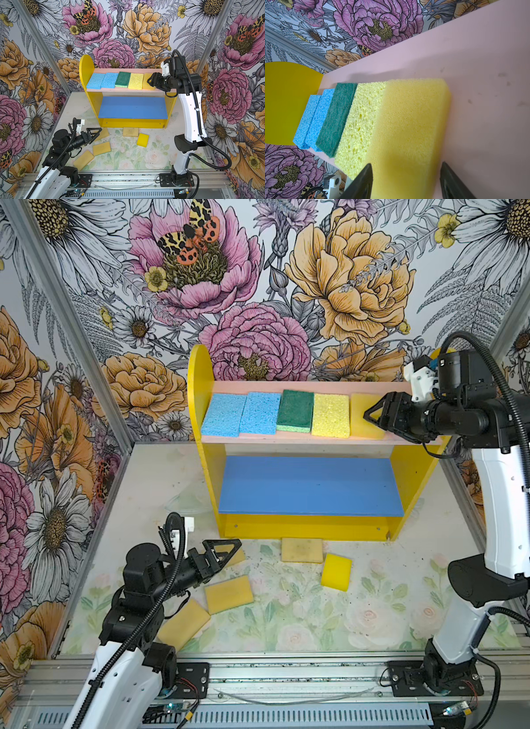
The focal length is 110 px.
**Question:** The gripper needs to line up with the tan-yellow shelf sponge located at (410, 120); what side-to-side move does that take in cm?
**Answer:** Right: 0.5 cm

**Question:** How far must you still advance to be level with the tan-yellow shelf sponge located at (410, 120) in cm?
**Answer:** 2.5 cm

